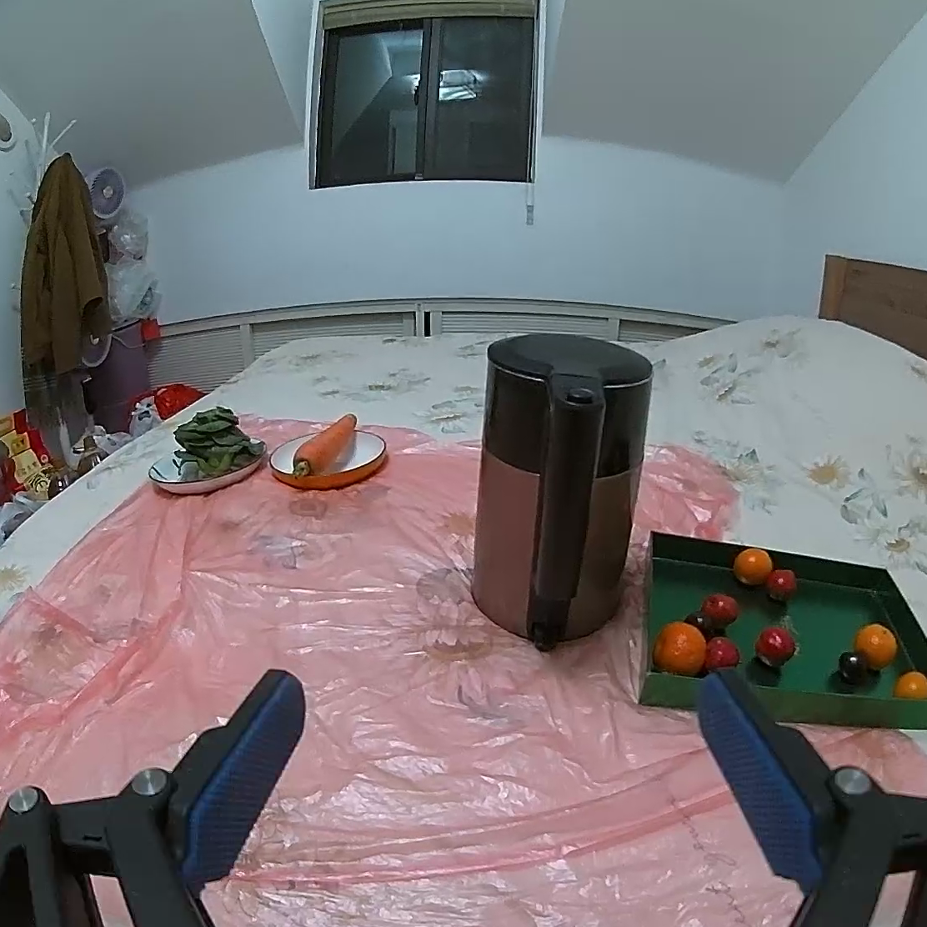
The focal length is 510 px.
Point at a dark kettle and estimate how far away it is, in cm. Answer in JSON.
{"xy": [558, 503], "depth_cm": 31.6}
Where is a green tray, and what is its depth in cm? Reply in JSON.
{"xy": [799, 709], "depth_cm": 32.5}
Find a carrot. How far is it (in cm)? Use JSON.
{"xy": [328, 461], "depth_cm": 67.2}
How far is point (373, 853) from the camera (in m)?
0.232
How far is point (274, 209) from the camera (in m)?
1.709
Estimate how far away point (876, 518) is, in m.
0.610
